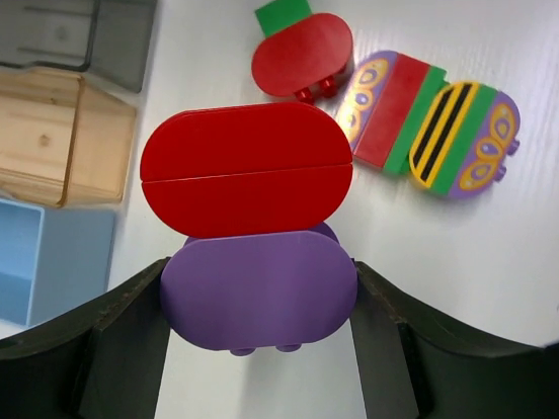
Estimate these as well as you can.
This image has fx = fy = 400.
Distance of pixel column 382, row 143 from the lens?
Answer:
Depth: 22.6 cm.
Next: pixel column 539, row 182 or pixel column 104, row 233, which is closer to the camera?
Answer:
Pixel column 539, row 182 is nearer.
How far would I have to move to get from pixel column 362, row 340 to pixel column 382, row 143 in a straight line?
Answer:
The distance is about 13.5 cm.
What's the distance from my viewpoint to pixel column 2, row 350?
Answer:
Approximately 6.7 cm.
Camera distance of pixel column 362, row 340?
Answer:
I'd estimate 12.1 cm.
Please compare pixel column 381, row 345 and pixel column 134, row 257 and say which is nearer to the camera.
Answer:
Pixel column 381, row 345 is the nearer one.
